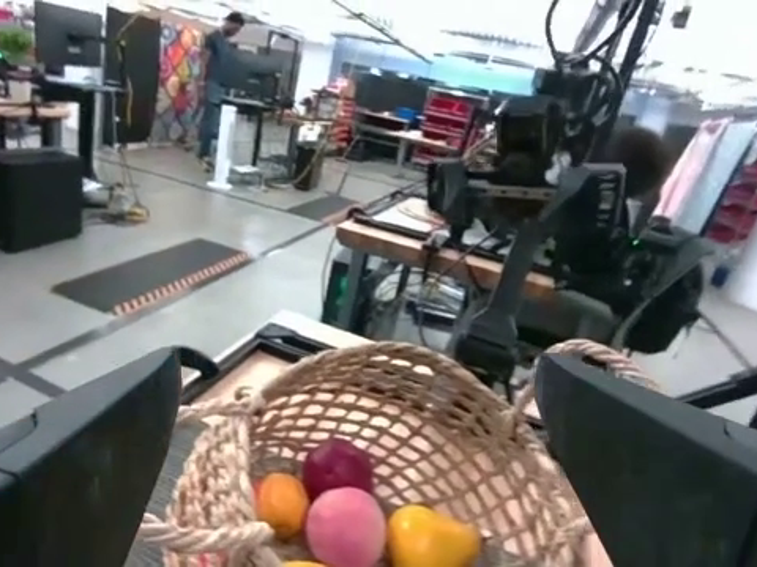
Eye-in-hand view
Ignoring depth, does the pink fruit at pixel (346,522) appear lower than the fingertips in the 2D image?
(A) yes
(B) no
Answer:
A
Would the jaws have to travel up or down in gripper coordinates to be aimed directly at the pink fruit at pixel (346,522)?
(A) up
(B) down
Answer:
B
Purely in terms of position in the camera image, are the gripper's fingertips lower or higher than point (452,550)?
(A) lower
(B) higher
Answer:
B
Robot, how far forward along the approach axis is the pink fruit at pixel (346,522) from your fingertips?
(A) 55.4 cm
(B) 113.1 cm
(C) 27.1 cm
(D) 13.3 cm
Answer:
C
